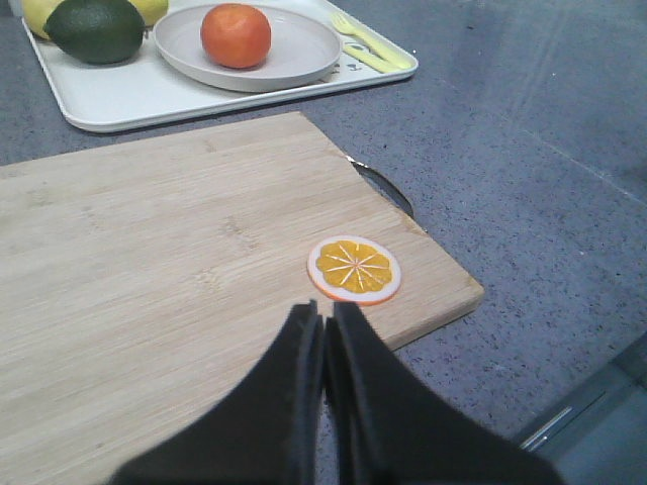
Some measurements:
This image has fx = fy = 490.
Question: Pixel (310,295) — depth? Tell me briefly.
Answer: 11.5 inches, roughly.

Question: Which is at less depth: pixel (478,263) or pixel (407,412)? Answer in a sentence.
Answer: Pixel (407,412) is in front.

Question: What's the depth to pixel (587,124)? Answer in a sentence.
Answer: It's roughly 20.9 inches from the lens.

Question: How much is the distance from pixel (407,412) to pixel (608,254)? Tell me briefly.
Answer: Somewhere around 14.3 inches.

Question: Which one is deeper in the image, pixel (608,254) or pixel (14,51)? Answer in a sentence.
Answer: Pixel (14,51) is the farther one.

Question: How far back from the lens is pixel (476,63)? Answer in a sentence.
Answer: It's about 24.7 inches away.

